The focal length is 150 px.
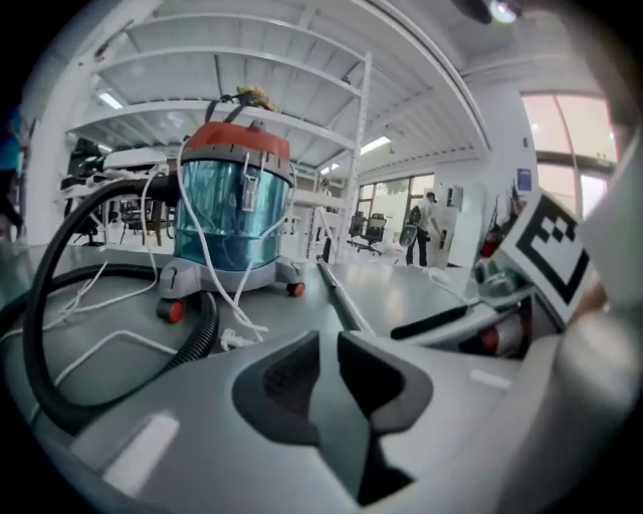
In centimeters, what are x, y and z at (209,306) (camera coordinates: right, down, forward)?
(-21.5, 9.3, 23.4)

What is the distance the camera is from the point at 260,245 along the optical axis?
327mm

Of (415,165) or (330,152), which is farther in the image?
(415,165)

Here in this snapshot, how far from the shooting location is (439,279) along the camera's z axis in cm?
87.1

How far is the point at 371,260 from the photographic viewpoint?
10.628 feet

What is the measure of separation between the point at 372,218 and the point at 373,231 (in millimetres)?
420

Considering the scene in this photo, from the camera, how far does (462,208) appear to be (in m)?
2.355

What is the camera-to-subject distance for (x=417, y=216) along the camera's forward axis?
2.629 metres

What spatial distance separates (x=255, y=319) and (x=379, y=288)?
0.486 metres

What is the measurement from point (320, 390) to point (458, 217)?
11.940 feet

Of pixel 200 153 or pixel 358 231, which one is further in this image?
pixel 358 231

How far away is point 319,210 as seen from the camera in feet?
3.902

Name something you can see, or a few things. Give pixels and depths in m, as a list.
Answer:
- canister (231,211): 0.261 m

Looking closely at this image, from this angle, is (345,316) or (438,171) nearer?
(345,316)

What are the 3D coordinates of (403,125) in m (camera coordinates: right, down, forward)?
(1.677, -2.820, 2.420)

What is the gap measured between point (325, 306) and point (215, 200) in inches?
14.42

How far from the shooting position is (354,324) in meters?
0.343

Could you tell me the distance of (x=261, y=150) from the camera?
286 mm
